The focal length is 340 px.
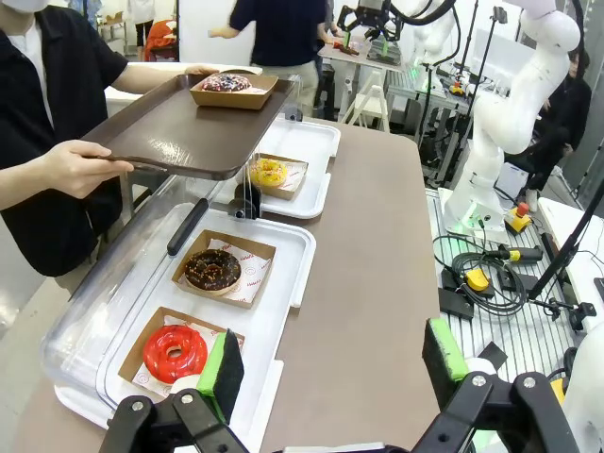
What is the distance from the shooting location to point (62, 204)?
578mm

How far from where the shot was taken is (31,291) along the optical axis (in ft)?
4.820

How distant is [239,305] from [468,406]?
466 mm

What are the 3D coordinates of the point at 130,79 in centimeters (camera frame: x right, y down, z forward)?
(-41.7, -37.1, 70.9)

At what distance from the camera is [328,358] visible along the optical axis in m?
0.487

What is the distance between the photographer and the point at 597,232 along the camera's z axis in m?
0.942

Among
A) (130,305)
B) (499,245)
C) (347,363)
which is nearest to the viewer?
(130,305)

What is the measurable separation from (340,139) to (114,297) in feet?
2.747

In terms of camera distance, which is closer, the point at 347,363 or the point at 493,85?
the point at 347,363

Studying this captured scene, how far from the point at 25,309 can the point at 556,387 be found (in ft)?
7.049

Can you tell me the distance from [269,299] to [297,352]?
0.101 metres

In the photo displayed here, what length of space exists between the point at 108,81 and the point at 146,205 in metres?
0.451

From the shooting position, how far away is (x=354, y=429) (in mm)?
407

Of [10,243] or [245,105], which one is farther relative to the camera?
[10,243]

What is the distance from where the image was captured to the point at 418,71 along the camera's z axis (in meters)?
2.309

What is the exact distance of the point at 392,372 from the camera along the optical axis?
47.7cm

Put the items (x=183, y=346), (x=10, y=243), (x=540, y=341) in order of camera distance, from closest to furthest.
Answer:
(x=183, y=346)
(x=540, y=341)
(x=10, y=243)

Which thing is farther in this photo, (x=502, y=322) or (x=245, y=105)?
(x=502, y=322)

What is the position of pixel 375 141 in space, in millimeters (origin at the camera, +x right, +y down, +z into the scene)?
(231, -283, 1030)

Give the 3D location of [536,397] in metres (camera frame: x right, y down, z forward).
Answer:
(0.072, 0.051, 0.078)

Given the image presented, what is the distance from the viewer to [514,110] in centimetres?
72.2

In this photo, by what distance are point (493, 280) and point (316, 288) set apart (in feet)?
1.840

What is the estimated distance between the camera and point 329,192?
795mm
